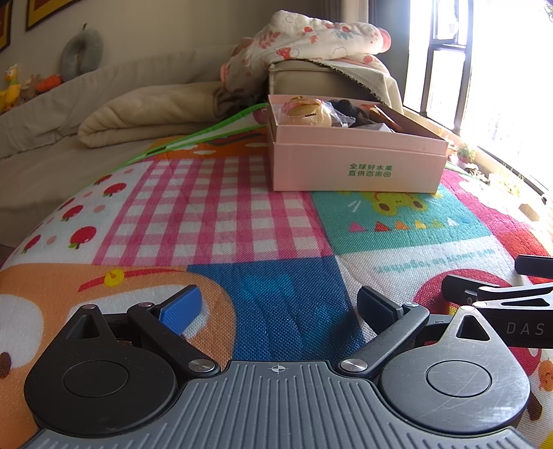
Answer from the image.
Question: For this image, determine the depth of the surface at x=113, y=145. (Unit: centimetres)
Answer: Approx. 61.8 centimetres

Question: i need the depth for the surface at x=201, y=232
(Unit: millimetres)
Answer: Approx. 210 millimetres

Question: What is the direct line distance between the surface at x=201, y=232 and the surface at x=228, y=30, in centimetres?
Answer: Approx. 121.7 centimetres

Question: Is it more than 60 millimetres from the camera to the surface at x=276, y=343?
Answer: Yes

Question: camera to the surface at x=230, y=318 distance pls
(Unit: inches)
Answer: Approx. 5.8 inches

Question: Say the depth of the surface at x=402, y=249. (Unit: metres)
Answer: Approx. 0.195 metres

